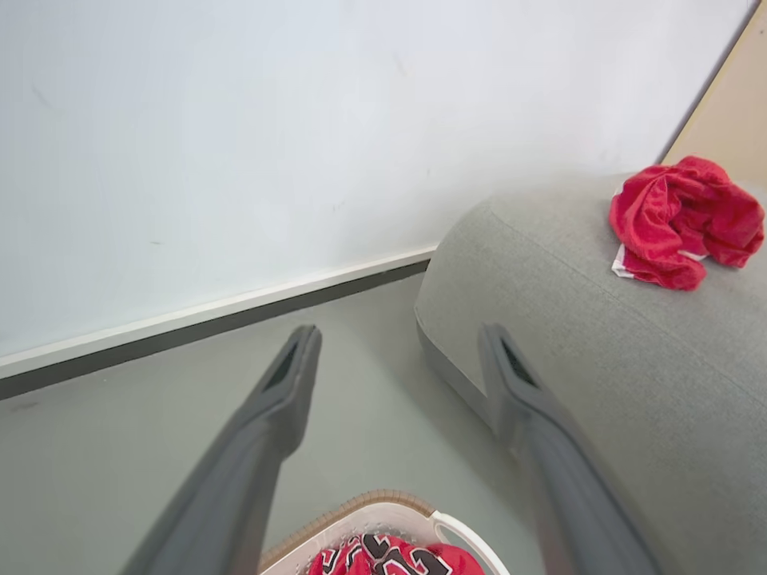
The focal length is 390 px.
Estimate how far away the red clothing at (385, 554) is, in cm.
37.5
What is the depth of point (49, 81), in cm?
34.2
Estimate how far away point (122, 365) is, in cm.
58.3
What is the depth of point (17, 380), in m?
0.496
